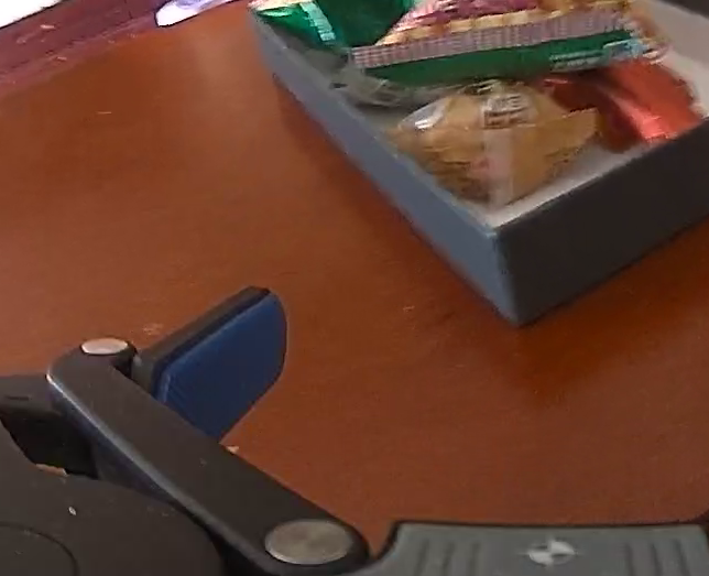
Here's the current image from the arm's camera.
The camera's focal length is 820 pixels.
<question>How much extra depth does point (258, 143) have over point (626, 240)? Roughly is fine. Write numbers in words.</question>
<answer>One hundred sixty-two millimetres.</answer>
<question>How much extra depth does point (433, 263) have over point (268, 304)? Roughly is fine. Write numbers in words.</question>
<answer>One hundred sixty-seven millimetres.</answer>
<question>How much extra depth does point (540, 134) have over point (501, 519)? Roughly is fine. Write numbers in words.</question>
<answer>Eighty-one millimetres.</answer>
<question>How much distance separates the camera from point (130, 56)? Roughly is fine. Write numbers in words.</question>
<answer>Five hundred ninety-three millimetres.</answer>
